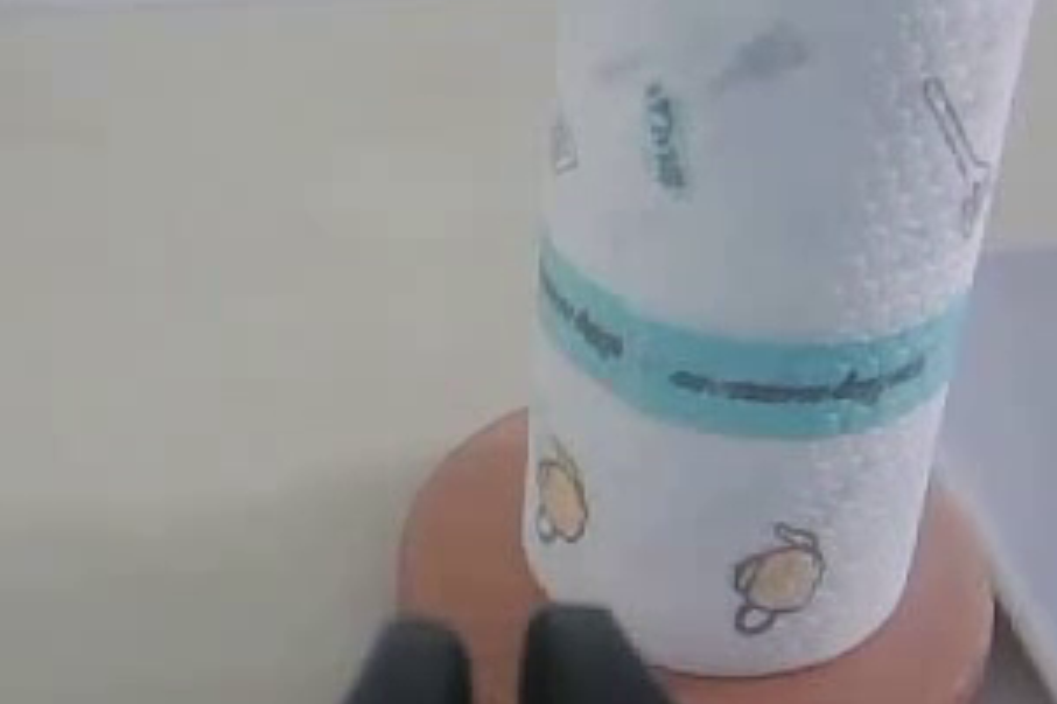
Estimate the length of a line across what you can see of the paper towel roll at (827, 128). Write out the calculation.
Real size ≈ 7.1 cm
Endpoints: (556, 112), (1003, 139)
Size in the image = sqrt((1003 - 556)^2 + (139 - 112)^2) = 448 px
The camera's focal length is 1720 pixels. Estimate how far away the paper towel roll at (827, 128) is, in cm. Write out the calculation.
Distance = focal length * real size / size in the image = 1720 * 7.1 / 448 = 27.3 cm
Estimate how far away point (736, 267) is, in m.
0.276
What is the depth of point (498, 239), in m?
0.532
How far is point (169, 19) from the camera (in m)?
0.664
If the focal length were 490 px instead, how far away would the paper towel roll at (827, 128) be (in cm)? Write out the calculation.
Distance = focal length * real size / size in the image = 490 * 7.1 / 448 = 7.8 cm
